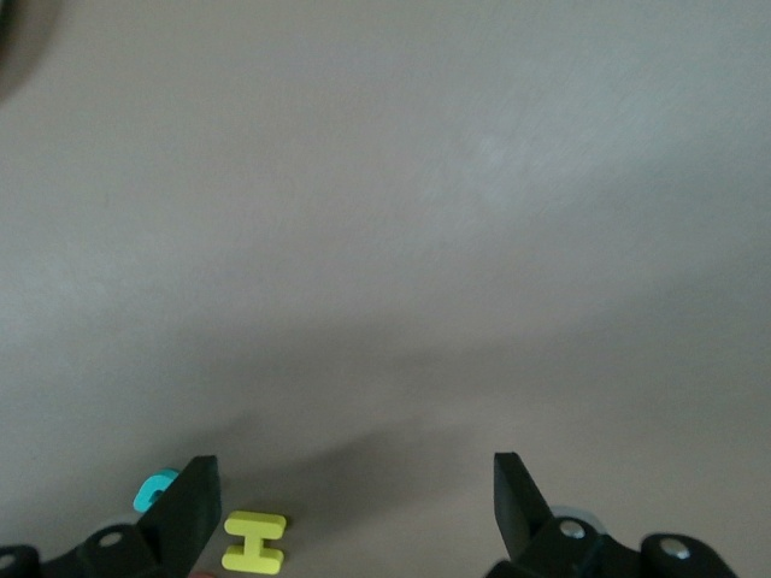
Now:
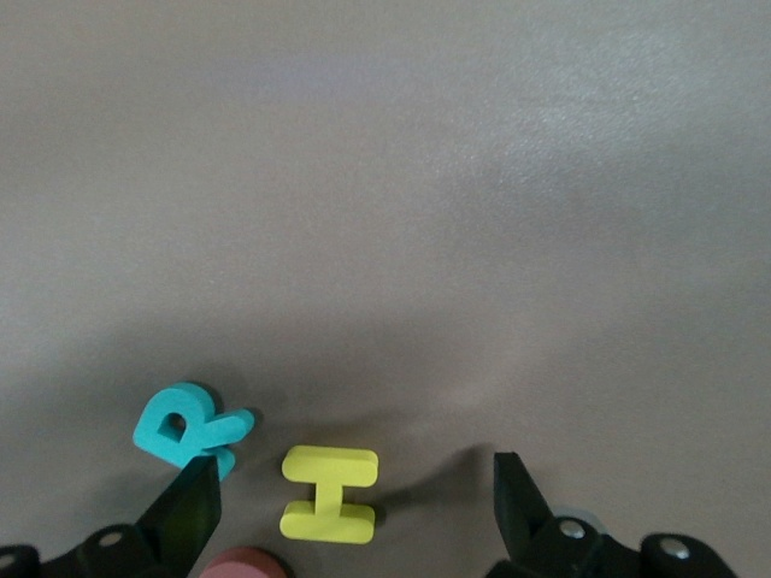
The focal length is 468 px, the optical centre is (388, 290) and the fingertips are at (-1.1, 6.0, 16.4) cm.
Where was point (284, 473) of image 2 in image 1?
[226, 530]
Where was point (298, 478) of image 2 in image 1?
[234, 532]
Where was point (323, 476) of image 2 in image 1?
[249, 531]
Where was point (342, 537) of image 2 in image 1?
[261, 569]
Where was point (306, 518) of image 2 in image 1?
[238, 557]
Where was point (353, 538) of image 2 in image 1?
[268, 570]
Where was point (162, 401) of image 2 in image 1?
[150, 483]
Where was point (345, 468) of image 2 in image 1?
[263, 527]
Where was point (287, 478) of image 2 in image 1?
[228, 532]
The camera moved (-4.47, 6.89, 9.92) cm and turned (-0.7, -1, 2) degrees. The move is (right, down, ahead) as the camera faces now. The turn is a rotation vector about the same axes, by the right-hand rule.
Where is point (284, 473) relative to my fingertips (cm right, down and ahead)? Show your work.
Same point in image 1: (226, 530)
Lens distortion: small
With the camera's turn undone = (226, 530) rotated by (0.7, 1, -2) degrees = (244, 527)
Parallax in y = 527 - 473 = 54 px
Pixels from centre = 527 - 290 = 237 px
Depth = (focal length · move down - pixels from centre · move ahead) / parallax = (468 · 6.89 - 237 · 9.92) / 54 = (3224.52 - 2351.04) / 54 = 873.48 / 54 = 16.2 cm
Right of the camera = (x - centre x) · depth / focal length = (284 - 388) · 16.2 / 468 = -3.6 cm
Down from the camera = (y - centre y) · depth / focal length = (473 - 290) · 16.2 / 468 = 6.3 cm
From the fingertips = (right, down, depth) - fingertips = (-3.6, 6.3, 16.2) - (-1.1, 6.0, 16.4) = (-2.5, 0.3, -0.2) cm
Between the fingers? maybe
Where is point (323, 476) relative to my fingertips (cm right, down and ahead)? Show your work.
Same point in image 1: (249, 531)
Lens distortion: small
With the camera's turn undone = (249, 531) rotated by (0.7, 1, -2) degrees = (267, 527)
Parallax in x = 267 - 323 = -56 px
Pixels from centre = 267 - 388 = -121 px
Depth = (focal length · move right - pixels from centre · move ahead) / parallax = (468 · (-4.47) - (-121) · 9.92) / (-56) = (-2091.96 - (-1200.32)) / (-56) = -891.64 / (-56) = 15.9 cm
Right of the camera = (x - centre x) · depth / focal length = (323 - 388) · 15.9 / 468 = -2.2 cm
Down from the camera = (y - centre y) · depth / focal length = (476 - 290) · 15.9 / 468 = 6.3 cm
From the fingertips = (right, down, depth) - fingertips = (-2.2, 6.3, 15.9) - (-1.1, 6.0, 16.4) = (-1.1, 0.3, -0.5) cm
Between the fingers? yes
